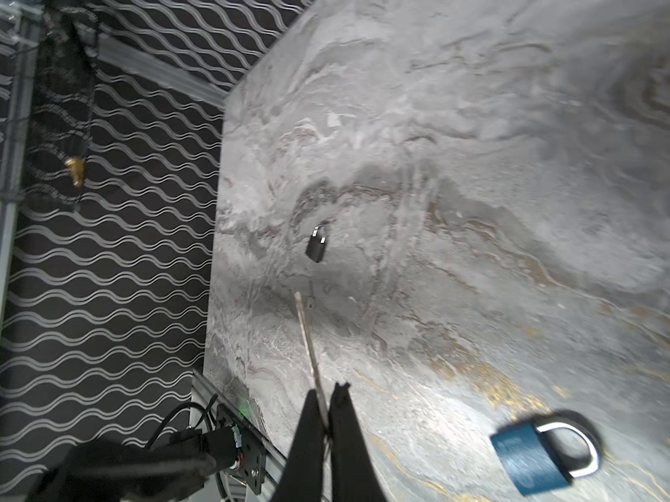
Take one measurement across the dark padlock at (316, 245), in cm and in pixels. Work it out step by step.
Actual span ≈ 5.3 cm
Endpoints: (312, 260), (323, 223)
Apparent span = √((323 − 312)² + (260 − 223)²) = 39 px
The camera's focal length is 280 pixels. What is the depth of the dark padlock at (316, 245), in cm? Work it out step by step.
Distance from the camera = focal length × actual span ÷ apparent span = 280 × 5.3 ÷ 39 = 38.1 cm
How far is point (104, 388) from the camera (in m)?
0.64
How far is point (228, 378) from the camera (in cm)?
61.0
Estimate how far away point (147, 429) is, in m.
0.70
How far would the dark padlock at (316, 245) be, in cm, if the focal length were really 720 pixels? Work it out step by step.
Distance from the camera = focal length × actual span ÷ apparent span = 720 × 5.3 ÷ 39 = 97.8 cm
